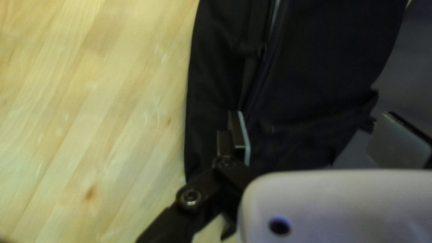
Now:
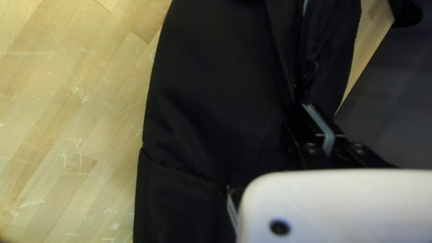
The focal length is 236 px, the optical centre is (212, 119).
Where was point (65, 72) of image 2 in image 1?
[148, 30]
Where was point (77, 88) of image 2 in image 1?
[157, 47]
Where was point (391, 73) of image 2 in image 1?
[419, 25]
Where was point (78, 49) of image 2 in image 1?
[159, 6]
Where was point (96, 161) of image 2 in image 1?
[170, 120]
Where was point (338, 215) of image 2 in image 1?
on the gripper
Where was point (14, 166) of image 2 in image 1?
[106, 124]
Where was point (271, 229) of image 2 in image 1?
on the gripper
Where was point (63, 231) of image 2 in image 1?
[144, 182]
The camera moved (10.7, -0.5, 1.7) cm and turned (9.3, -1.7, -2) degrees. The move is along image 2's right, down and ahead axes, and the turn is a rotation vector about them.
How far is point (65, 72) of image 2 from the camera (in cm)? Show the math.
In image 1: (148, 30)
Lens distortion: small
Without the rotation = (148, 30) rotated by (-9.3, 1.7, 2) degrees = (161, 70)
Parallax in x = 161 - 65 = 96 px
Pixels from centre = 161 - 212 = -51 px
Depth = (focal length * move right - pixels from centre * move ahead) / parallax = (236 * 10.7 - (-51) * 1.7) / 96 = (2525.2 - (-86.7)) / 96 = 2611.9 / 96 = 27.2 cm
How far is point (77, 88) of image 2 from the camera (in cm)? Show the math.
In image 1: (157, 47)
Lens distortion: small
Without the rotation = (157, 47) rotated by (-9.3, 1.7, 2) degrees = (168, 86)
Parallax in x = 168 - 77 = 91 px
Pixels from centre = 168 - 212 = -44 px
Depth = (focal length * move right - pixels from centre * move ahead) / parallax = (236 * 10.7 - (-44) * 1.7) / 91 = (2525.2 - (-74.8)) / 91 = 2600 / 91 = 28.6 cm
